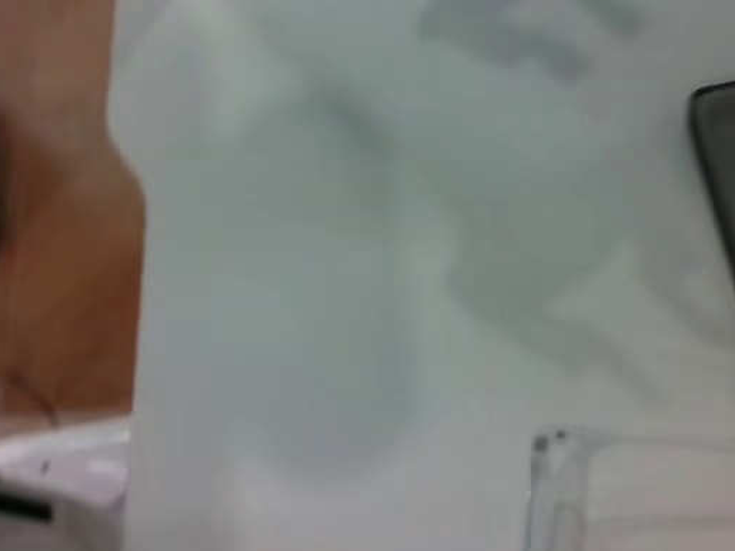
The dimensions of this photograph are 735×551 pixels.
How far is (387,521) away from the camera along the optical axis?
0.331 meters

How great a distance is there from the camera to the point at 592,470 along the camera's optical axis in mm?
320

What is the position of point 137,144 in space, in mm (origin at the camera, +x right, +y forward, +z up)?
(-108, 412, 62)

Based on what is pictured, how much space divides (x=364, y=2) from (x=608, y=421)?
225mm

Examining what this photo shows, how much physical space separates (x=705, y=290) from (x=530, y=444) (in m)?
0.091

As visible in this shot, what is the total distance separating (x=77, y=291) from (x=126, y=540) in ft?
3.811

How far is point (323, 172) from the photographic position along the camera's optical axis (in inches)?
15.16

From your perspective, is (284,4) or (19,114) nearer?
(284,4)

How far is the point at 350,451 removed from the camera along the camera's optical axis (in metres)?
0.343

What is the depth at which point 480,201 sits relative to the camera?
0.363 metres

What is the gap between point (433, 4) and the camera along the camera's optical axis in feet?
1.316

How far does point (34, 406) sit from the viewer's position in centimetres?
138.1

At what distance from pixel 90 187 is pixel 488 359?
1.298m

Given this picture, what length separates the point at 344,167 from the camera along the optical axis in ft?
1.256

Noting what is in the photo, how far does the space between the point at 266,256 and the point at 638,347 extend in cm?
16.1

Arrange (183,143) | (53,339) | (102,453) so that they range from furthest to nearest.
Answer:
(53,339) → (102,453) → (183,143)

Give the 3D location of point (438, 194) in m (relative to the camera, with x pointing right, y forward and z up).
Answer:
(0.031, 0.369, 0.035)

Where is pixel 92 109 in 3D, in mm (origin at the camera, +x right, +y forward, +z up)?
(-493, 1577, 299)

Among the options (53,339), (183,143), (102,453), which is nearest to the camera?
(183,143)

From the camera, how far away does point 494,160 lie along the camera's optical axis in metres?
0.365

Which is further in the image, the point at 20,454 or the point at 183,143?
the point at 20,454

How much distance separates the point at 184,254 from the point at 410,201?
104mm

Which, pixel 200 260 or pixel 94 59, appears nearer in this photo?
pixel 200 260
